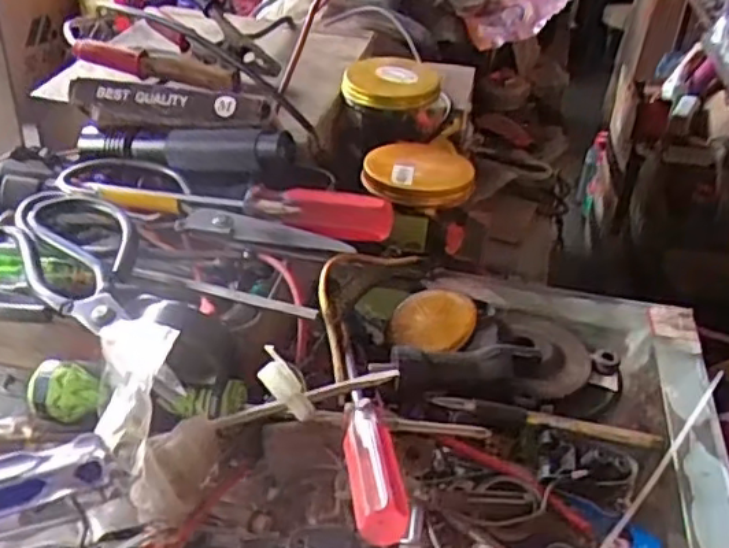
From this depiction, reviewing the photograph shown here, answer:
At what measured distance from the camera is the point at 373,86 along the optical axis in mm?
638

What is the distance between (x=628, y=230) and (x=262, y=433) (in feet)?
6.151

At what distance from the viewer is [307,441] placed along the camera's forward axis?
0.376 m

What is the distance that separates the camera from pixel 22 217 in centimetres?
46.0

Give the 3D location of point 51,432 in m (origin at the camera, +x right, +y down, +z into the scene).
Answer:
(-0.157, 0.079, 0.384)

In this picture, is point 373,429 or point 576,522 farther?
point 576,522

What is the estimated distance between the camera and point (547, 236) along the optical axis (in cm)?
87.5

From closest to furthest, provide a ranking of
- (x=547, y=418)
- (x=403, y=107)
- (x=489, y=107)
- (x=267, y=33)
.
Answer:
(x=547, y=418) < (x=403, y=107) < (x=267, y=33) < (x=489, y=107)

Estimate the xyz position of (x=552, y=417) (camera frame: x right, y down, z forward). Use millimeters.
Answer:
(105, 79, 424)

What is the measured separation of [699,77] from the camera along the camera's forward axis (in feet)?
8.629

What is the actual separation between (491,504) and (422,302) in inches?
5.65

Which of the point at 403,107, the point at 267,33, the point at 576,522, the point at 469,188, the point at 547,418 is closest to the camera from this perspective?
the point at 576,522

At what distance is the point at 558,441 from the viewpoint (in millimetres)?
411

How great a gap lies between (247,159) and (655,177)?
195.4 cm

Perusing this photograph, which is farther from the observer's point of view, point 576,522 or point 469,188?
point 469,188

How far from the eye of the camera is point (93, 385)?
1.233 ft

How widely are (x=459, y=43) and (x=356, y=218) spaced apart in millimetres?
658

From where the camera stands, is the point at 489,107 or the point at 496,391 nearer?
the point at 496,391

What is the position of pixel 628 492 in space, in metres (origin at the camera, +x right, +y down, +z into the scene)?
(0.138, 0.115, 0.401)

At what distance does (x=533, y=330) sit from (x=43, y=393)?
296 millimetres

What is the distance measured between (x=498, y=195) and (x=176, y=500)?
0.638 m

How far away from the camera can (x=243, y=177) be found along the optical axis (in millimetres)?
515

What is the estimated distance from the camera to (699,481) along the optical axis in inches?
16.88
